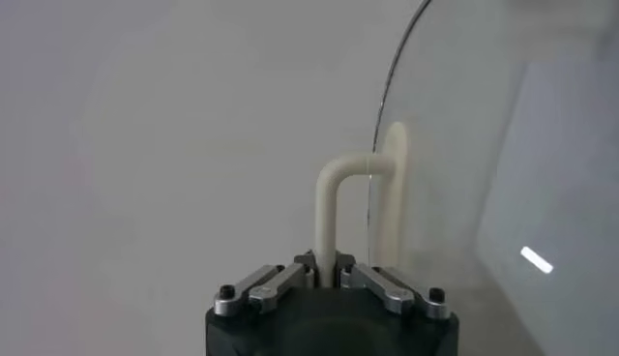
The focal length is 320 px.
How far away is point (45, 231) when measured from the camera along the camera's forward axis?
0.552 m

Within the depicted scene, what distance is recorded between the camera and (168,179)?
0.544 metres

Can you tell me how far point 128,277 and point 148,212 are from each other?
0.136 metres

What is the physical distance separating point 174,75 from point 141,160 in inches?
6.01

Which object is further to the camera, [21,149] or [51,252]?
[51,252]

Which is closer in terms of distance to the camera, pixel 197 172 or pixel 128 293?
pixel 197 172

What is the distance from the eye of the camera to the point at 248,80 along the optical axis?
0.507 metres

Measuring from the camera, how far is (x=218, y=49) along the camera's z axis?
1.599ft

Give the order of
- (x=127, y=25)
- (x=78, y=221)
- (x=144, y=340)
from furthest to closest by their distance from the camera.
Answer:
1. (x=144, y=340)
2. (x=78, y=221)
3. (x=127, y=25)

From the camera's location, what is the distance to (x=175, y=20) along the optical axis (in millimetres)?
467

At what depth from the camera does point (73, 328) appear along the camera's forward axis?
60.4cm

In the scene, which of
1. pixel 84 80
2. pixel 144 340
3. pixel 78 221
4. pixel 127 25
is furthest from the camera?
pixel 144 340

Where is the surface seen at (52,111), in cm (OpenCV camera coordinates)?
(-41.7, -10.9, 50.8)

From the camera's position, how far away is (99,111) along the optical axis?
1.684ft

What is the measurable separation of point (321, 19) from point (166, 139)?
12.33 inches

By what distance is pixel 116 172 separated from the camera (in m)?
0.540

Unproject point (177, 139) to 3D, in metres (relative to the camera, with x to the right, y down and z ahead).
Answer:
(-0.224, -0.066, 0.531)

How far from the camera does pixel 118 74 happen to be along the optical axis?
490 mm

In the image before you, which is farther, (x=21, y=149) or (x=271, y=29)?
(x=21, y=149)

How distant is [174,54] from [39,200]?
344mm

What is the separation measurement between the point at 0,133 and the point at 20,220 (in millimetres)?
147

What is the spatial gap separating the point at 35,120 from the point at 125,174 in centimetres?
15.8

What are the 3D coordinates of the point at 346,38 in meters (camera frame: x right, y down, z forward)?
(0.053, -0.209, 0.471)
